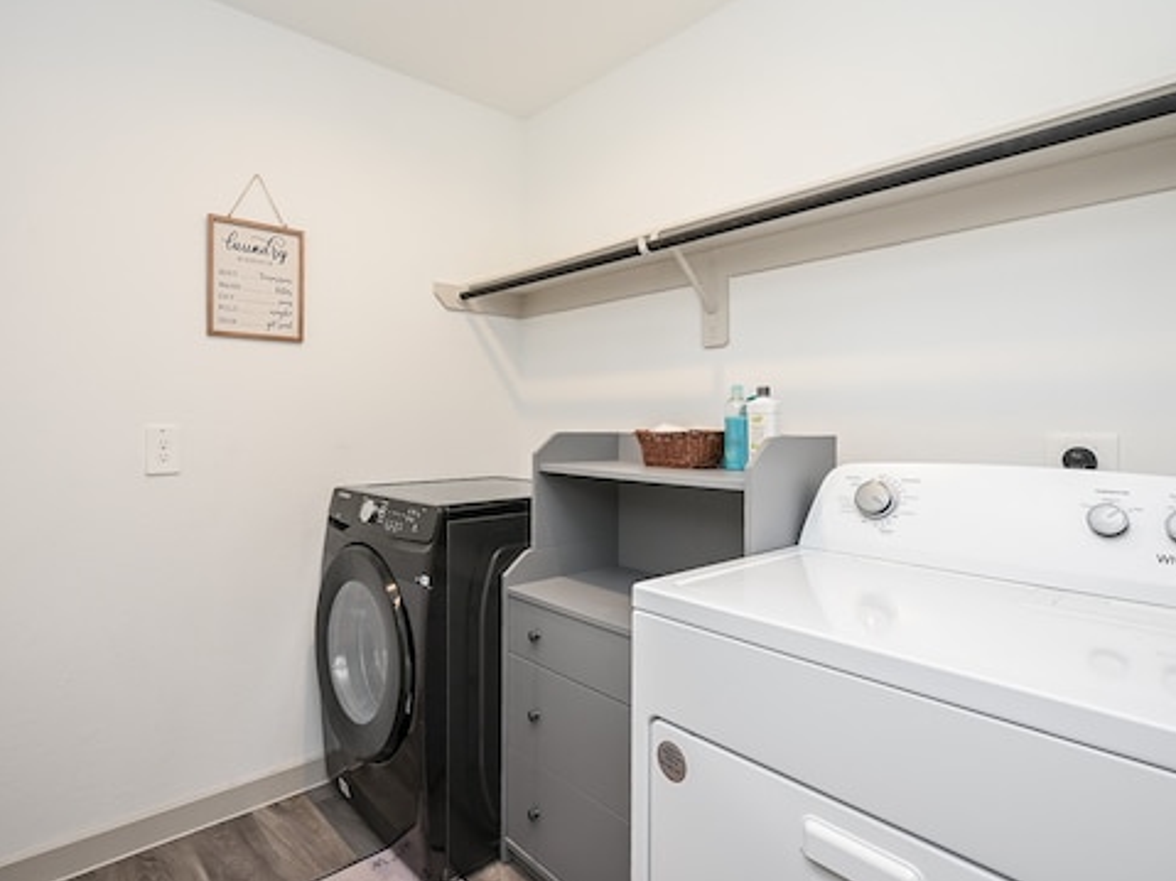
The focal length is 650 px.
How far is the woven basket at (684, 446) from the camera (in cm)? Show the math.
Opposite edges: (640, 448), (723, 448)
Physical size ~ 20.6 cm
Size in the image = 723 - 640 = 83 px
Distance from the camera = focal length * physical size / size in the image = 650 * 20.6 / 83 = 161.3 cm
